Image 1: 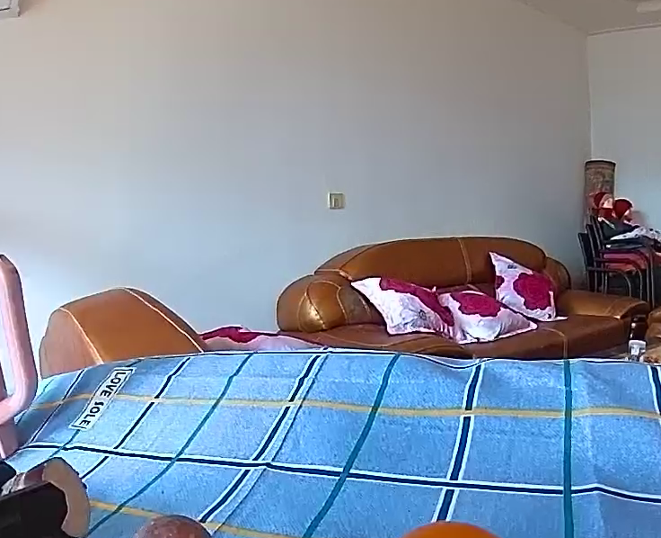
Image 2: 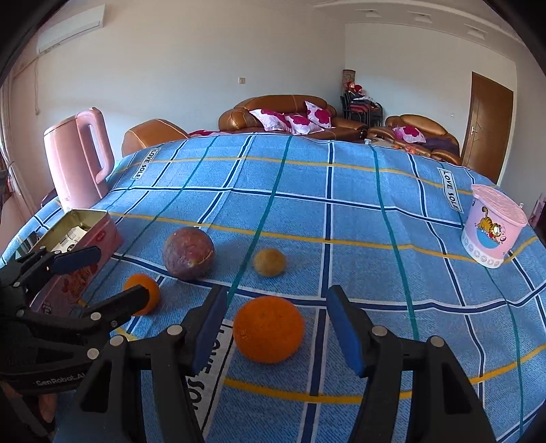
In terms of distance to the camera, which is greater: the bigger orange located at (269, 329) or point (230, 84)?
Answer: point (230, 84)
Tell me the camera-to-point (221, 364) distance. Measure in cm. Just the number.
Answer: 12
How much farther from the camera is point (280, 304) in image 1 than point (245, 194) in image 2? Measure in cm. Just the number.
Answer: 252
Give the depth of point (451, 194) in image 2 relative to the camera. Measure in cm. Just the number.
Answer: 27
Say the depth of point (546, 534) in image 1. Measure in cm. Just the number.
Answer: 27
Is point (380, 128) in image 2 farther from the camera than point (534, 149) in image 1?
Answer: No.
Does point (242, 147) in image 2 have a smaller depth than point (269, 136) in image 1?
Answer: Yes.
